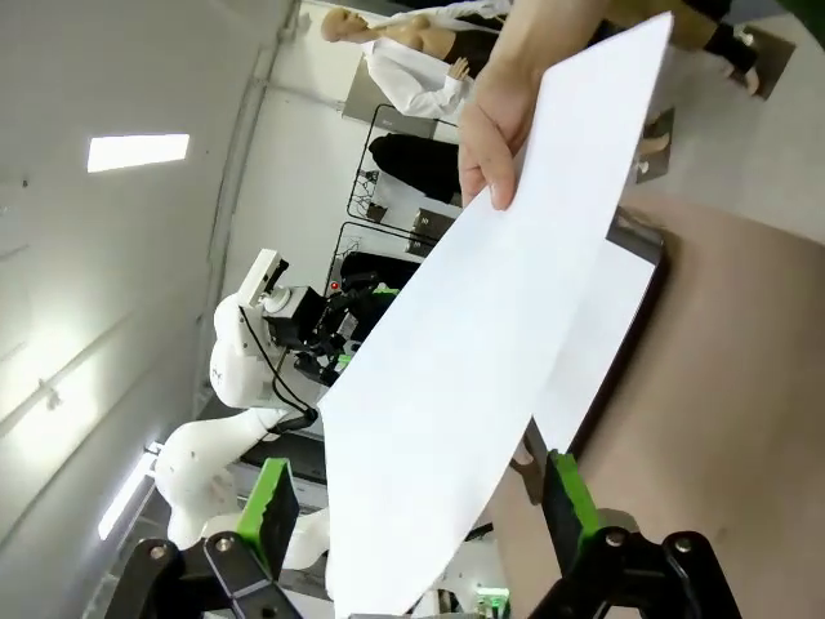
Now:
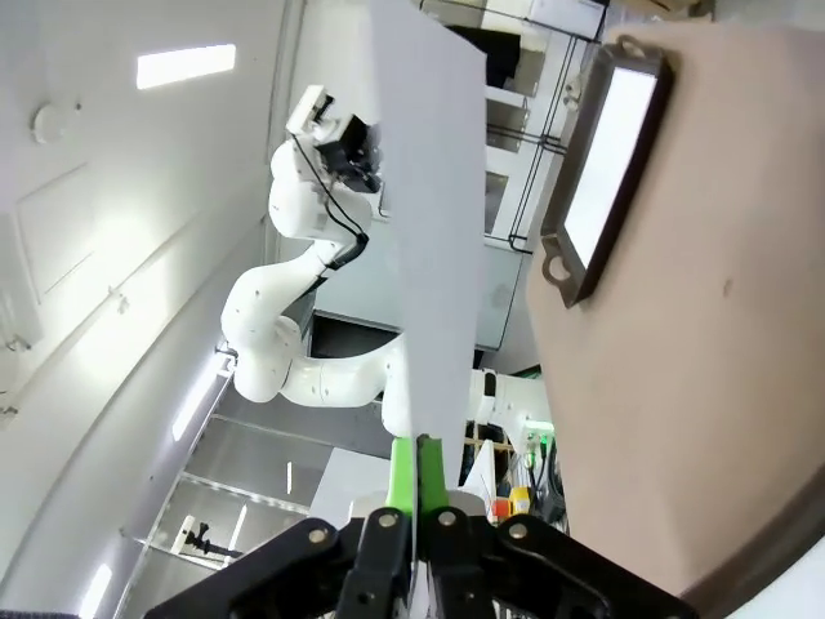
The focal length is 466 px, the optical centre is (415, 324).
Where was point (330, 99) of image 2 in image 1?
[284, 264]
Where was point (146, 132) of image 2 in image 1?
[90, 220]
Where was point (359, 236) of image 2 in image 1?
[306, 412]
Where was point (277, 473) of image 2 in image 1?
hidden
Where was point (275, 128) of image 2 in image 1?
[220, 223]
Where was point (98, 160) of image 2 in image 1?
[39, 245]
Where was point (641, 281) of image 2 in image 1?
[622, 497]
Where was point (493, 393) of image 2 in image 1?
hidden
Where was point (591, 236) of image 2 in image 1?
[561, 424]
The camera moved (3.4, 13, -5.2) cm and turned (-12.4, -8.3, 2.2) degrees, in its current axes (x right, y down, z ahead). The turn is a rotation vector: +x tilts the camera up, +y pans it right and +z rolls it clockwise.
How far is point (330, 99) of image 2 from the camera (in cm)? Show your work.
Same point in image 1: (284, 264)
Lens distortion: too large to triangulate
Estimated depth ≈ 60.1 cm
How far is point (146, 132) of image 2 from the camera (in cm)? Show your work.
Same point in image 1: (90, 220)
Lens distortion: too large to triangulate
Estimated depth ≈ 212.9 cm
